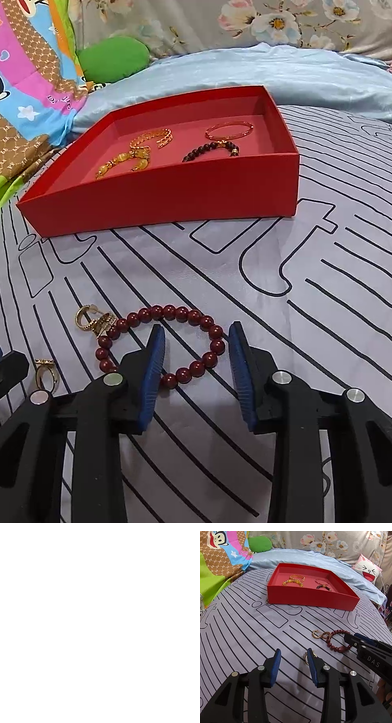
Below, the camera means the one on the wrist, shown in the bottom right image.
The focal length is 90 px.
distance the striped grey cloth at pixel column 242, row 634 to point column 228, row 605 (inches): 4.5
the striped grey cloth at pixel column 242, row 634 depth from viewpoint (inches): 5.8
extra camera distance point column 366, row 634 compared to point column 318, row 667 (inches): 4.2
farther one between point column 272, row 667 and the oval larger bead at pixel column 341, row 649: oval larger bead at pixel column 341, row 649
